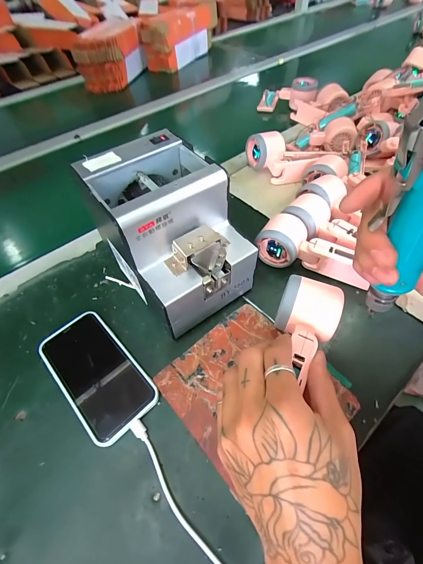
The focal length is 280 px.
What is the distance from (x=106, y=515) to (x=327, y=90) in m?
0.771

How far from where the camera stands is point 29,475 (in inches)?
10.29

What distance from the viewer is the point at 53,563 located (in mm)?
227

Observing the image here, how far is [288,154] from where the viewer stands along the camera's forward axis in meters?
0.488

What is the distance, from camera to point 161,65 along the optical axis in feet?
2.747

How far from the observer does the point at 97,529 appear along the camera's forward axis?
240 mm

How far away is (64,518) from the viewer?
244 millimetres

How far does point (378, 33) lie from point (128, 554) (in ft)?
5.423

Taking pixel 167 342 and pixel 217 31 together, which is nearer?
pixel 167 342

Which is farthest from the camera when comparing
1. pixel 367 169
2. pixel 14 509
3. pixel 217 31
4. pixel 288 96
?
pixel 217 31

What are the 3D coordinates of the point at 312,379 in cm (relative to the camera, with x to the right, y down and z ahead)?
(8.0, 7.6, 22.2)

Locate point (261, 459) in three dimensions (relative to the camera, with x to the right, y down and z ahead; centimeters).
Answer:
(3.1, 10.7, 17.1)

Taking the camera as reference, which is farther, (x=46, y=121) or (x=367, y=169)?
(x=46, y=121)

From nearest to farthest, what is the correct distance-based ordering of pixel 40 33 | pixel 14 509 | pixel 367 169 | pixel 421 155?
pixel 421 155 < pixel 14 509 < pixel 367 169 < pixel 40 33

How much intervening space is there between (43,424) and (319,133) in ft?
2.006

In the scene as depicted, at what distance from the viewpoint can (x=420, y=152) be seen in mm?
146

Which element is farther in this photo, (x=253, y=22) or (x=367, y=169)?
(x=253, y=22)

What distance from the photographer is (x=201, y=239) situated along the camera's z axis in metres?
0.286

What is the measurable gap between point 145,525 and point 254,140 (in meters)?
0.537

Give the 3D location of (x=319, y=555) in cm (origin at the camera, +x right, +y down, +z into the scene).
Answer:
(5.9, 14.9, 15.4)

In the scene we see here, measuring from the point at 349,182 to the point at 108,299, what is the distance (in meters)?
0.395

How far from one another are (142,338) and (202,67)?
0.979 meters

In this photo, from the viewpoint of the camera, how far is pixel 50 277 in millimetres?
384
